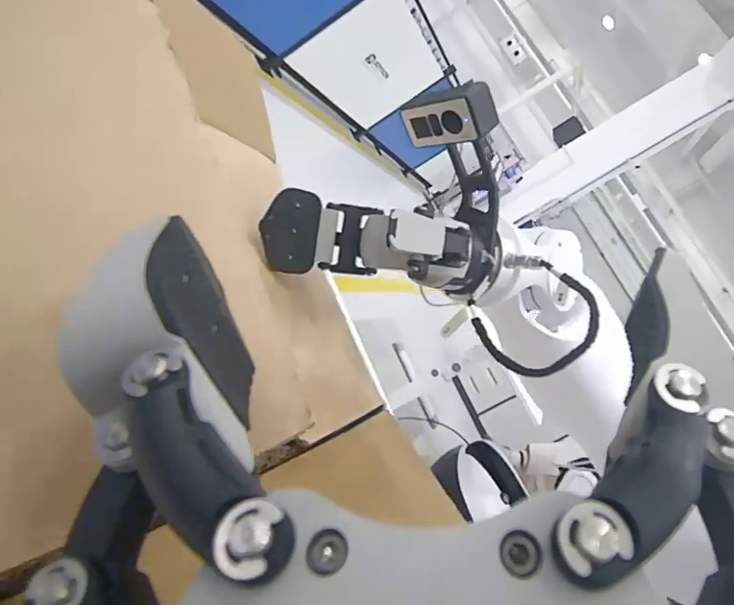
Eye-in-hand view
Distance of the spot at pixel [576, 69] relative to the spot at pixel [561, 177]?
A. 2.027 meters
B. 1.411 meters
A
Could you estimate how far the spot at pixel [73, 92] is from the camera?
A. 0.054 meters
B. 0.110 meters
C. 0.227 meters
C
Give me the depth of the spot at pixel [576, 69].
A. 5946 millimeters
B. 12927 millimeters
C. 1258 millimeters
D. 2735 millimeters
A
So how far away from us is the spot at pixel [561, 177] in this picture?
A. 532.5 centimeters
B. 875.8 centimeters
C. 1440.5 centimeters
A
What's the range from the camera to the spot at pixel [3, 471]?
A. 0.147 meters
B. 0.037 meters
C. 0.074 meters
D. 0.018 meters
A
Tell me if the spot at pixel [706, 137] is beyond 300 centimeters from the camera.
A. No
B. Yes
B
